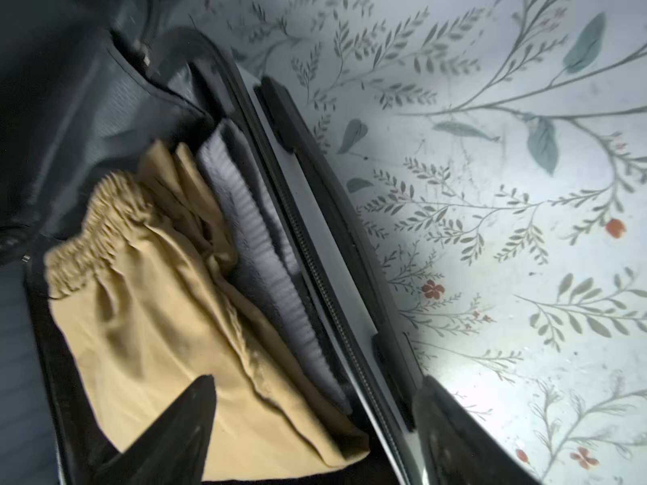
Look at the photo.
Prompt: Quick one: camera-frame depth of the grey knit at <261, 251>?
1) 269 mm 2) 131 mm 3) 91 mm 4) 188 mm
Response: 4

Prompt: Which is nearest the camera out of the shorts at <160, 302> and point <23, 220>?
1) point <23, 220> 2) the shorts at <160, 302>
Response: 2

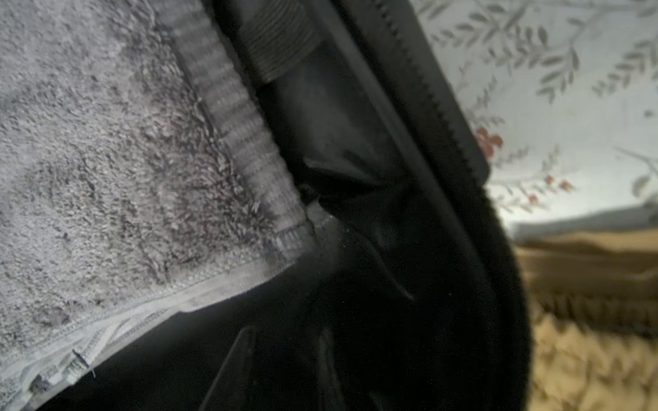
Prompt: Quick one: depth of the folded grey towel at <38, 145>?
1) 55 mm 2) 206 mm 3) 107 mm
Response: 3

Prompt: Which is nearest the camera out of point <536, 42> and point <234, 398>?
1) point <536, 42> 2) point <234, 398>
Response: 2

